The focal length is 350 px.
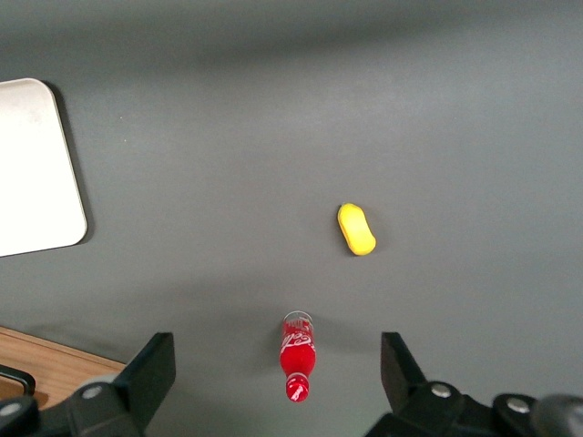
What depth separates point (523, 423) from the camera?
82mm

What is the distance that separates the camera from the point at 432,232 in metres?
0.588

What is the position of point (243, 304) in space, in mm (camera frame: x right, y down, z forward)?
(-89, 147, 603)

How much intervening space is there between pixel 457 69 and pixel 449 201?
210 millimetres

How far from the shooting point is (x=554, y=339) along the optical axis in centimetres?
61.9

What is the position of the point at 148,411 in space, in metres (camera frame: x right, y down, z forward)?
(-0.050, 0.065, 0.117)

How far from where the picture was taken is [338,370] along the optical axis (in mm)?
623

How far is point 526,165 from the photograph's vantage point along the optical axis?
0.573 meters

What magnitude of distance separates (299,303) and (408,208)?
244 mm

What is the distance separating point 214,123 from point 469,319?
1.793ft

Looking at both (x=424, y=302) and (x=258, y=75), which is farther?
(x=424, y=302)

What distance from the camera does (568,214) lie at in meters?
0.586

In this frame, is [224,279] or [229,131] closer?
[229,131]

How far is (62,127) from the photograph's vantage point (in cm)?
55.5

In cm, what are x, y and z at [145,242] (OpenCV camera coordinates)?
(-25.1, 4.0, 58.5)

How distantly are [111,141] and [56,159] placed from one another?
0.314ft

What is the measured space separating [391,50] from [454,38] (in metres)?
0.100

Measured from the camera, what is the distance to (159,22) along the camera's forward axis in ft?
1.751

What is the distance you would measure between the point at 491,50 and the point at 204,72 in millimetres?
451

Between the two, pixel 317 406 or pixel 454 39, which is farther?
pixel 317 406

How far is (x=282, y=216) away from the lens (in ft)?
1.905
